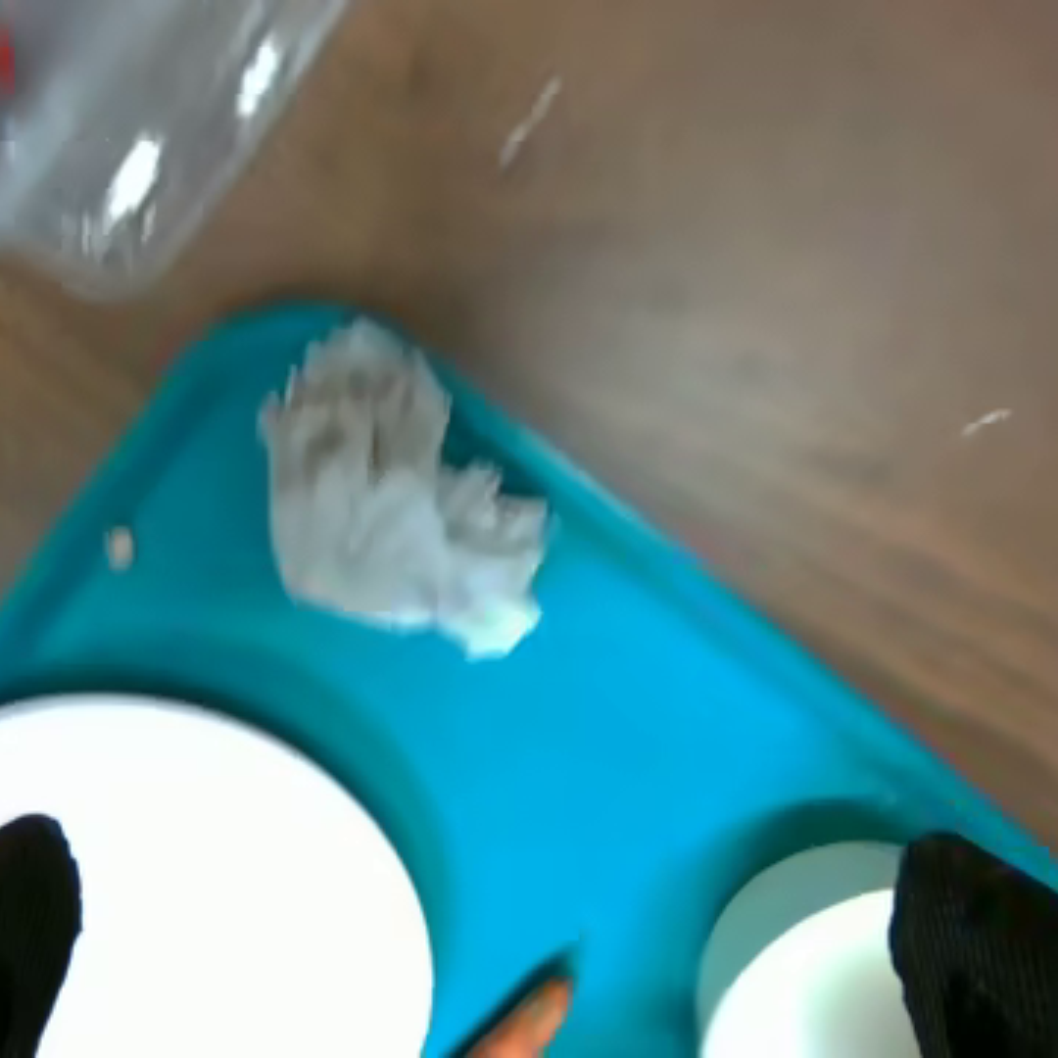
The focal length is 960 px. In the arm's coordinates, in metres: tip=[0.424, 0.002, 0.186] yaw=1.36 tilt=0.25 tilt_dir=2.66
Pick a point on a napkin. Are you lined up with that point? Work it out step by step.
Napkin: pixel (398, 515)
Where the gripper would land: (443, 529)
Offset right in the picture ≈ -0.012 m
Offset up in the picture ≈ 0.005 m
Picture right, in the arm's axes = (cos(yaw), sin(yaw)) = (cos(1.36), sin(1.36)) = (0.209, 0.978)
Picture up, in the arm's axes = (-sin(yaw), cos(yaw)) = (-0.978, 0.209)
Move = offset right · picture right + offset up · picture up = -0.012 · (0.209, 0.978) + 0.005 · (-0.978, 0.209) = (-0.007, -0.011) m
Target = tip + move = (0.424, 0.002) + (-0.007, -0.011) = (0.417, -0.009) m
Distance to move = √((-0.007)² + (-0.011)²) = 0.013 m
Lined up (within 0.02 m)? 0.013 < 0.02, so yes
